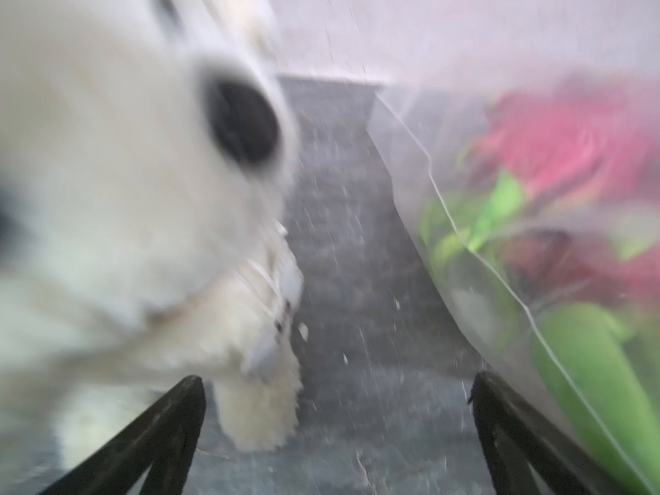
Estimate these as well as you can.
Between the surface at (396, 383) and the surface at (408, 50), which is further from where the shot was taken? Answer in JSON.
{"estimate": "surface at (408, 50)"}
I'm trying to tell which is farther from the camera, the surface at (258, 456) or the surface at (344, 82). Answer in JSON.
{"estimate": "surface at (344, 82)"}
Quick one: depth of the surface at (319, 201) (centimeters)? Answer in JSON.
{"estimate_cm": 26.4}
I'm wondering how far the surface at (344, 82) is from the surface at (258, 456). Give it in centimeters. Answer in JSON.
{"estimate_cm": 39.3}
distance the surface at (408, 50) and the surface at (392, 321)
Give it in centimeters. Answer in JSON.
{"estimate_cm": 34.8}
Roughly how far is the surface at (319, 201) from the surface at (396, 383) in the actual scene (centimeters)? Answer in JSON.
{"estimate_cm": 15.9}
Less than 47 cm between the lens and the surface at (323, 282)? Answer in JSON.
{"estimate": true}
